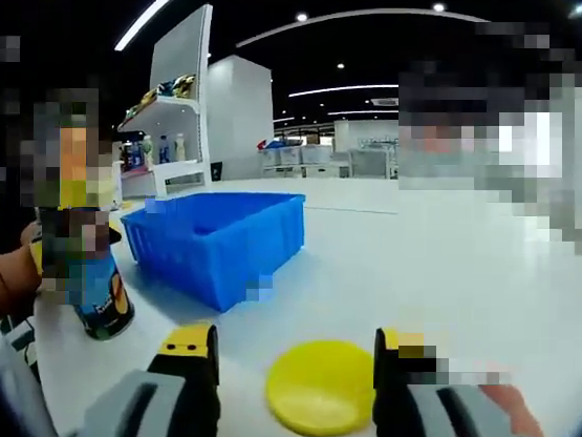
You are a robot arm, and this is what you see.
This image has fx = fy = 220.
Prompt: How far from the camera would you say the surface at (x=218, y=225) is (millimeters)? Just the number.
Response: 368

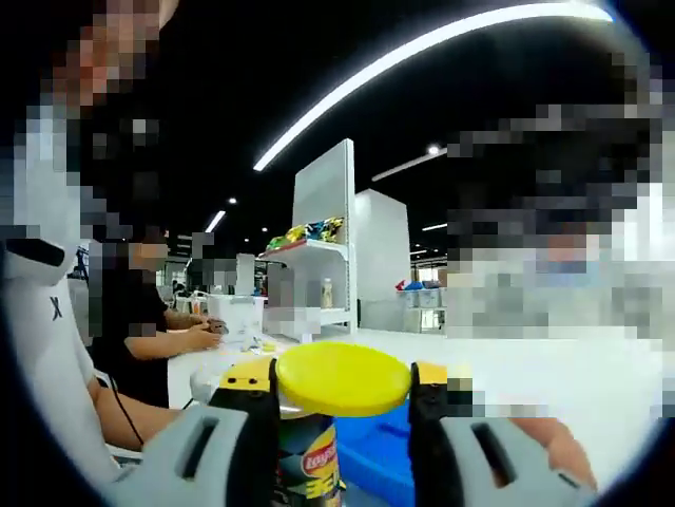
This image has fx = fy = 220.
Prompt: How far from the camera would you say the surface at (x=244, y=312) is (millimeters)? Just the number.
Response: 990

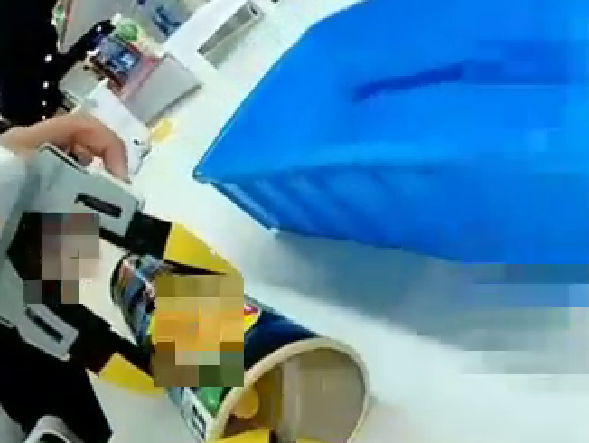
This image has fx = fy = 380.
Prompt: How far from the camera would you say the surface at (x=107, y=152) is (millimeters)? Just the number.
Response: 222

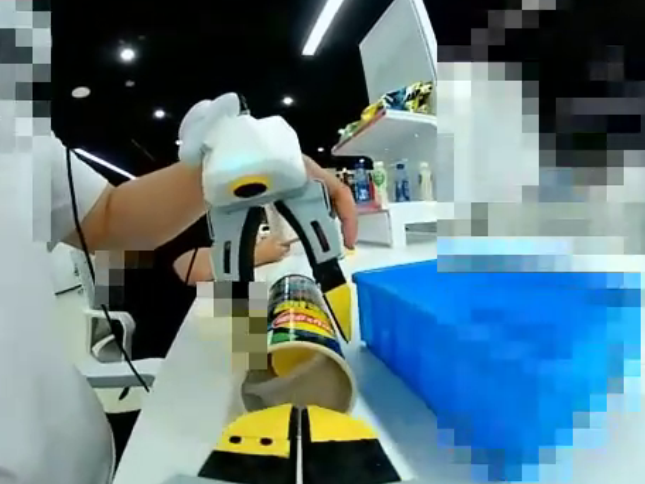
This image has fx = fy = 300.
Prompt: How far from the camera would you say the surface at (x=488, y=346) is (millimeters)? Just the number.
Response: 112

